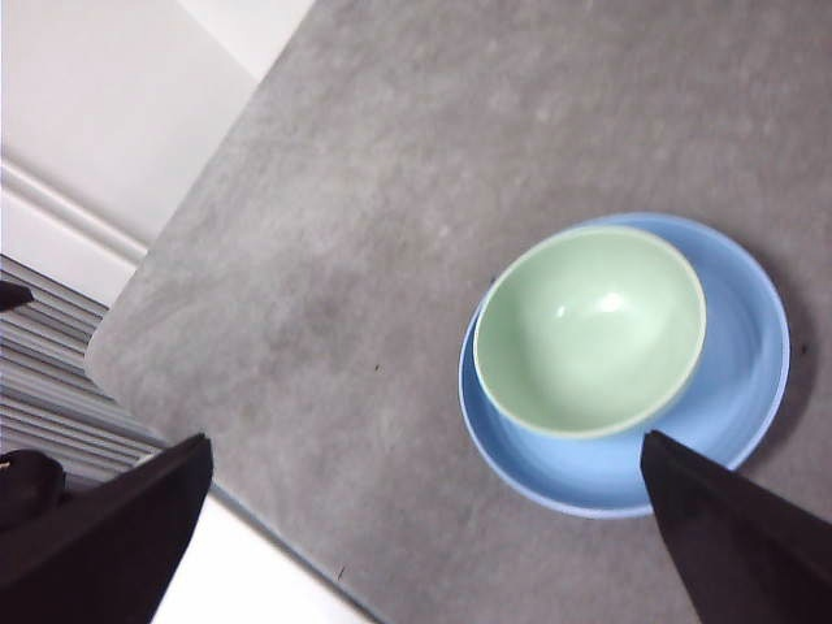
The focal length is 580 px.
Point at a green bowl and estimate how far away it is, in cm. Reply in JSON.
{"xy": [590, 332], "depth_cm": 39.9}
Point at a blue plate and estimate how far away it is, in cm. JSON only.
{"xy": [579, 477], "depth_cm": 35.6}
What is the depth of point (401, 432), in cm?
44.7
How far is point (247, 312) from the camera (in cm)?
62.3
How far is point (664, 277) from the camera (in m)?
0.35
